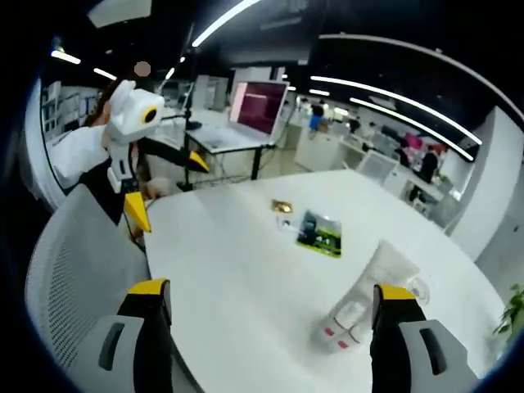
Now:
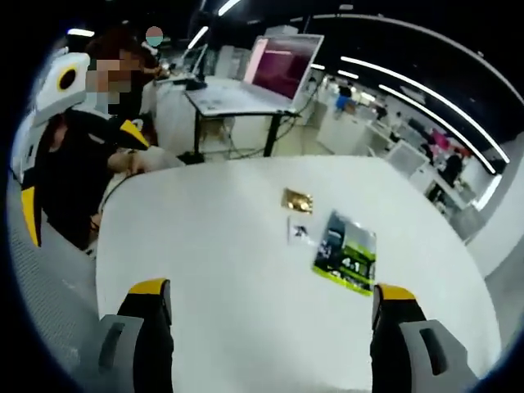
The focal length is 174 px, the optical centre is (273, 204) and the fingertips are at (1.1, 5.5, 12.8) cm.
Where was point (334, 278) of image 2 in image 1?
[313, 248]
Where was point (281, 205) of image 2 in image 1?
[271, 210]
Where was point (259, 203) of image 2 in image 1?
[257, 209]
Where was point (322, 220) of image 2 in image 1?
[300, 216]
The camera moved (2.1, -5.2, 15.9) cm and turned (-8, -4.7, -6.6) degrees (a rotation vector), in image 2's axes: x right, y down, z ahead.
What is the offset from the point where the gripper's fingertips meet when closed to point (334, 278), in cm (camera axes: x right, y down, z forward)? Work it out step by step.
Same point in image 1: (313, 248)
Lens distortion: too large to triangulate
Depth ≈ 23.4 cm
Right of the camera ≈ 9.3 cm
Down from the camera ≈ 11.3 cm
Offset = (right, down, depth) − fingertips = (9.3, 11.3, 23.4) − (1.1, 5.5, 12.8) = (8.2, 5.8, 10.6) cm
Would closing now pinch that exact spot? no
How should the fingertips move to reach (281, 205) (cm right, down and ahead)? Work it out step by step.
Same point in image 1: (271, 210)
Lens distortion: small
Corrected for the turn = (271, 210) rotated by (8, 4.7, 6.6) degrees = (286, 186)
Shift in y = 186 − 205 = -19 px
Pixels from centre = 186 − 204 = -18 px
Depth = (focal length × move down − pixels from centre × move ahead) ÷ shift = (174 × (-5.2) − (-18) × 15.9) ÷ (-19) = (-904.8 − (-286.2)) ÷ (-19) = -618.6 ÷ (-19) = 32.6 cm
Right of the camera = (x − centre x) × depth ÷ focal length = (281 − 273) × 32.6 ÷ 174 = 1.5 cm
Down from the camera = (y − centre y) × depth ÷ focal length = (205 − 204) × 32.6 ÷ 174 = 0.2 cm
Offset = (right, down, depth) − fingertips = (1.5, 0.2, 32.6) − (1.1, 5.5, 12.8) = (0.4, -5.3, 19.8) cm
Would closing now pinch that exact spot? no
